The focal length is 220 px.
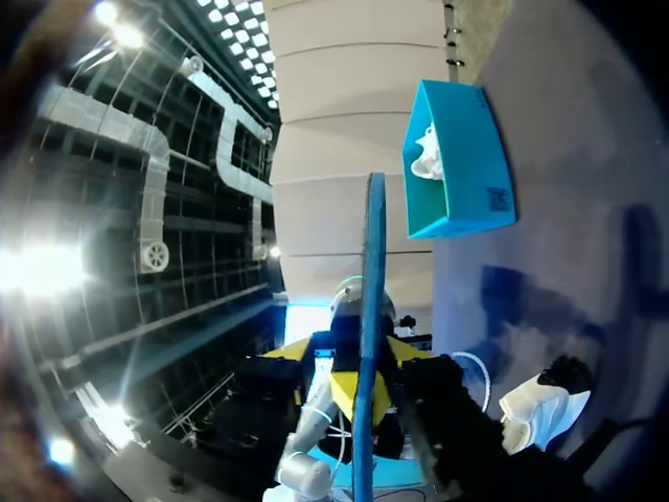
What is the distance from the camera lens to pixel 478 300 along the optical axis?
468 millimetres

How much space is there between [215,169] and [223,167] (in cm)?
19.6

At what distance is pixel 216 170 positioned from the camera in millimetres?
4018

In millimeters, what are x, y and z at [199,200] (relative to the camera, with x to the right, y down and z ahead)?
(-3217, -1220, 3793)

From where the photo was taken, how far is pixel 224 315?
470.5 centimetres

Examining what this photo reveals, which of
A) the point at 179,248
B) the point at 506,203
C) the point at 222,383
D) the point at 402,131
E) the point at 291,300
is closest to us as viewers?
the point at 506,203

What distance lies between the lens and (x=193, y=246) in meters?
3.819

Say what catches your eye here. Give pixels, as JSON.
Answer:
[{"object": "insole", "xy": [369, 313]}]

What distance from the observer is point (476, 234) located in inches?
18.62

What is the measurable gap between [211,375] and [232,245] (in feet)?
10.744

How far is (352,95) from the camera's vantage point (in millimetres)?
1729

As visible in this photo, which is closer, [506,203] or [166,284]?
[506,203]

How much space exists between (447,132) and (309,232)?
1.701 m

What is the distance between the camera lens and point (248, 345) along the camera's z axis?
5182 mm

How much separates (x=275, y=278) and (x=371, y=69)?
570.5 cm

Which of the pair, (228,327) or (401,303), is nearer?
(401,303)

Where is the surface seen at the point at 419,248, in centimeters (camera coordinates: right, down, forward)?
(61.9, -7.9, 187.7)

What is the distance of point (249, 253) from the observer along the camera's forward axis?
5.556 m
